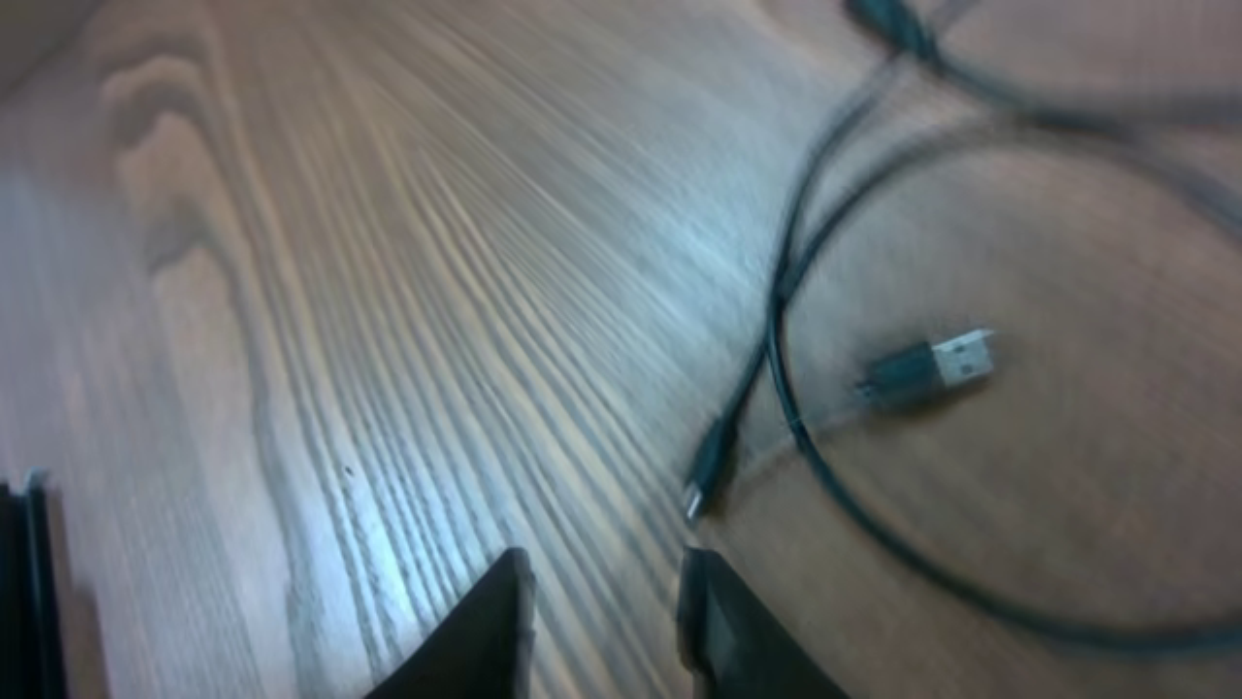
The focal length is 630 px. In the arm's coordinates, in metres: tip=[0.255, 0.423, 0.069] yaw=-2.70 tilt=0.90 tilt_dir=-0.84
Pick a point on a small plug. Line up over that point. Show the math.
Small plug: at (928, 369)
Where the gripper would land: (719, 600)
Offset right in the picture ≈ 0.060 m
Offset up in the picture ≈ 0.056 m
Picture right, in the arm's axes = (cos(yaw), sin(yaw)) = (cos(-2.70), sin(-2.70)) = (-0.904, -0.427)
Picture up, in the arm's axes = (-sin(yaw), cos(yaw)) = (0.427, -0.904)
Move = offset right * picture right + offset up * picture up = 0.060 * (-0.904, -0.427) + 0.056 * (0.427, -0.904) = (-0.030, -0.076) m
Goal = tip + move = (0.255, 0.423) + (-0.030, -0.076) = (0.225, 0.347) m
Distance to move = sqrt((-0.030)^2 + (-0.076)^2) = 0.082 m
Already lined up (within 0.02 m)? 0.082 >= 0.02, so no
